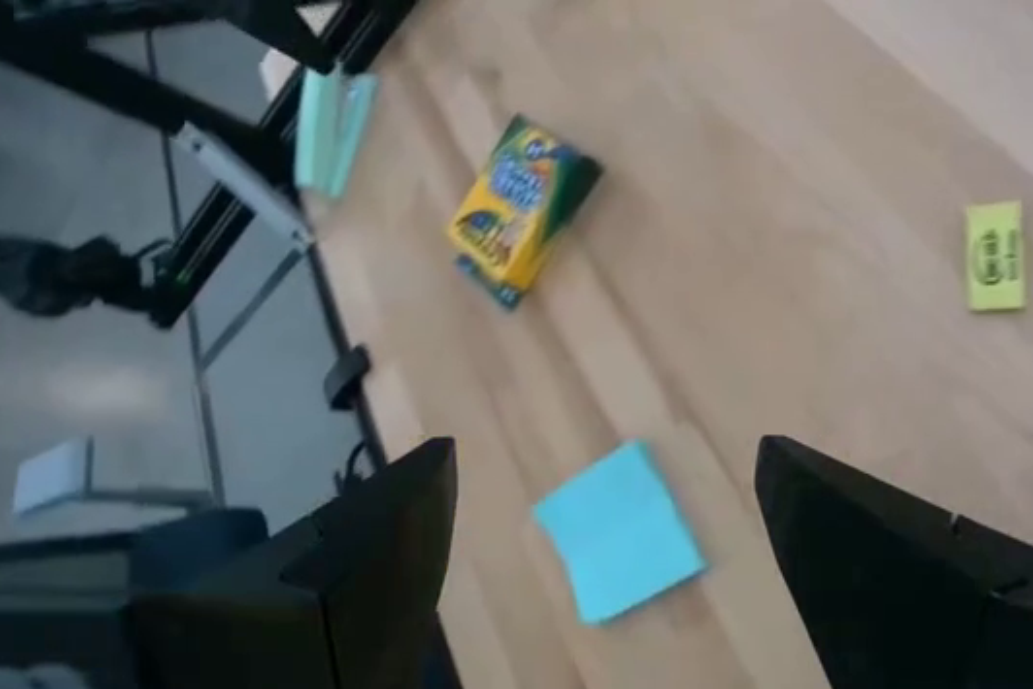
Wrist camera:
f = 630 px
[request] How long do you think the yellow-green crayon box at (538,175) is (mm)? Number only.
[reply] 116
